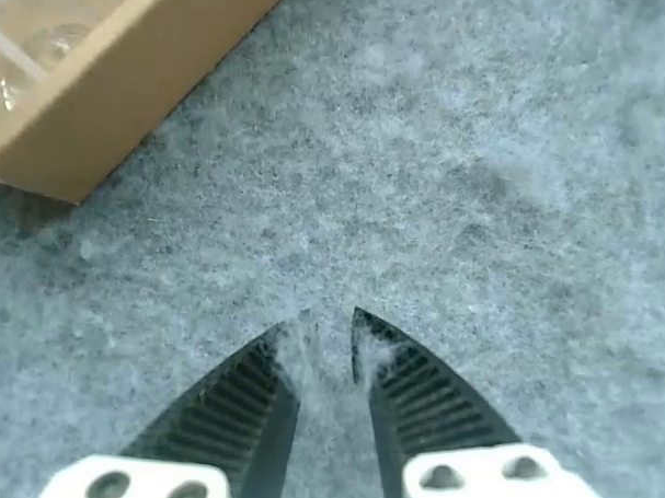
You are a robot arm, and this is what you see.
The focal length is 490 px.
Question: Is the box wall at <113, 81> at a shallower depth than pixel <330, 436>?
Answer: yes

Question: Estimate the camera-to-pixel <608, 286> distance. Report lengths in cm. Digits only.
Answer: 13.7

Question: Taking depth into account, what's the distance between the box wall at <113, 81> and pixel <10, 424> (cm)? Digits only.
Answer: 10.0

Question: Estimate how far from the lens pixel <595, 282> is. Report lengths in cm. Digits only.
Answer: 13.8

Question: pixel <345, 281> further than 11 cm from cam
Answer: yes

